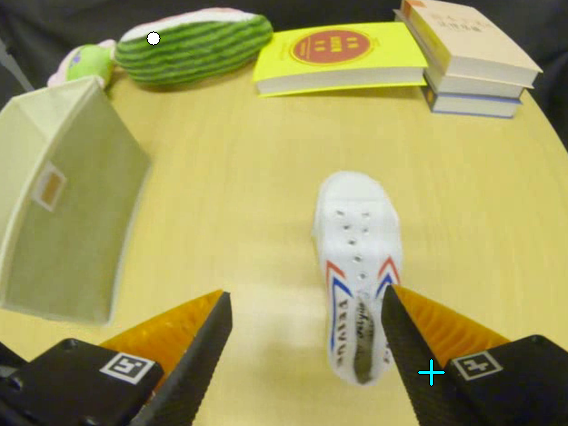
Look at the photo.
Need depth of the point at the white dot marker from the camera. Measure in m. 0.355
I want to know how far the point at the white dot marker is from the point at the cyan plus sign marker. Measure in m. 0.540
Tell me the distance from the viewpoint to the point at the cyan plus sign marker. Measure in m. 0.076
